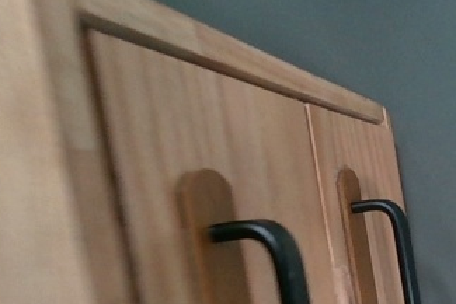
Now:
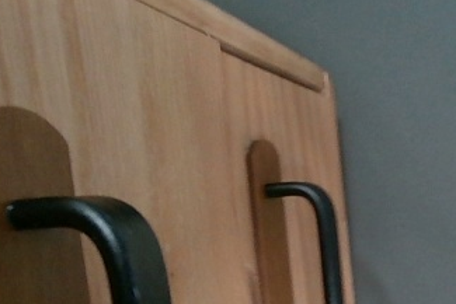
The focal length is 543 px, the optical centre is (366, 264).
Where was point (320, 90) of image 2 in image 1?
[381, 123]
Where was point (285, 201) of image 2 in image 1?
[365, 215]
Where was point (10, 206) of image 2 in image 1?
[212, 228]
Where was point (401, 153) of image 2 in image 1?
[452, 169]
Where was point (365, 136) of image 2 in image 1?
[420, 157]
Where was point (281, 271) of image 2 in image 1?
[366, 270]
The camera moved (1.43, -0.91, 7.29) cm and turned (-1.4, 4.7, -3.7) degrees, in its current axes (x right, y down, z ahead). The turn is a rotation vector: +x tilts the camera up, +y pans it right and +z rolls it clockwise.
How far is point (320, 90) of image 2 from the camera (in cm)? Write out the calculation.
Match in image 1: (381, 123)
Lens distortion: small
Corrected for the turn = (381, 123) rotated by (1.4, -4.7, 3.7) degrees = (346, 109)
Parallax in x = 346 - 320 = 26 px
Pixels from centre = 346 - 366 = -20 px
Depth = (focal length * move right - pixels from centre * move ahead) / parallax = (543 * 1.43 - (-20) * 7.29) / 26 = (776.49 - (-145.8)) / 26 = 922.29 / 26 = 35.5 cm
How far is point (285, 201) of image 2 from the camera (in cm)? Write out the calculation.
Match in image 1: (365, 215)
Lens distortion: small
Corrected for the turn = (365, 215) rotated by (1.4, -4.7, 3.7) degrees = (324, 200)
Parallax in x = 324 - 285 = 39 px
Pixels from centre = 324 - 366 = -42 px
Depth = (focal length * move right - pixels from centre * move ahead) / parallax = (543 * 1.43 - (-42) * 7.29) / 39 = (776.49 - (-306.18)) / 39 = 1082.67 / 39 = 27.8 cm
